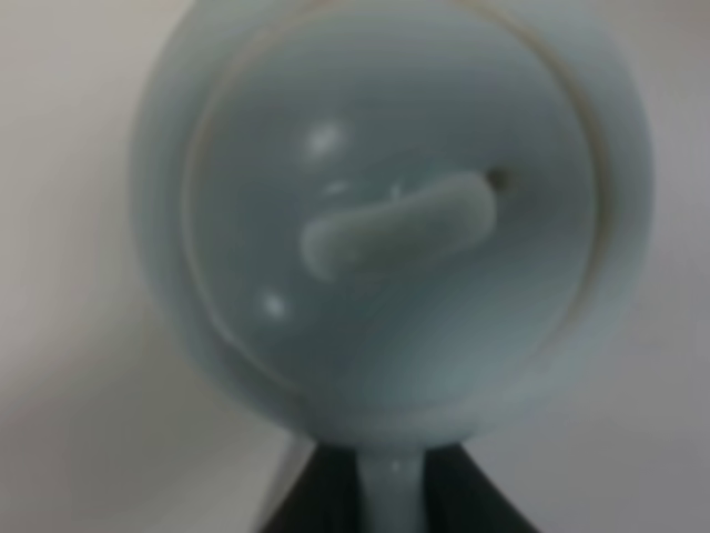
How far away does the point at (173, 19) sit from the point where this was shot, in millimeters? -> approx. 185 millimeters
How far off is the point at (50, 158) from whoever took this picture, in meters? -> approx. 0.184 meters
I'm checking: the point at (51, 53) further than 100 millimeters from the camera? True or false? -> true
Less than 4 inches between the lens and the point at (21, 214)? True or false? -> false
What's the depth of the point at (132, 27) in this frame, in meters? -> approx. 0.182 meters
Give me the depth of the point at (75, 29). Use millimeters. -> approx. 177 millimeters
